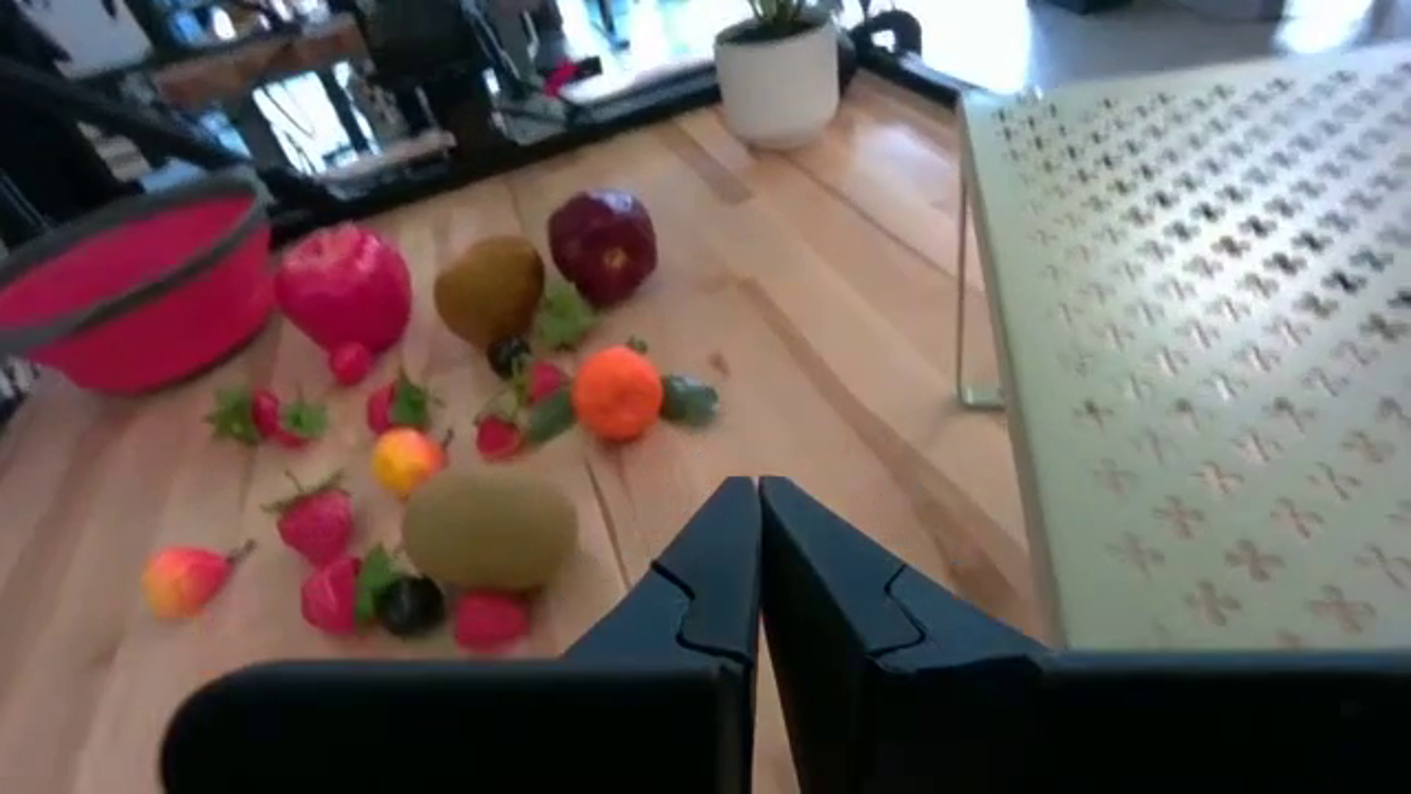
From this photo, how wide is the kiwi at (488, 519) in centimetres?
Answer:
4.6
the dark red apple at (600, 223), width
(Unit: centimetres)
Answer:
6.5
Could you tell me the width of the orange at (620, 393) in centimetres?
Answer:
4.3
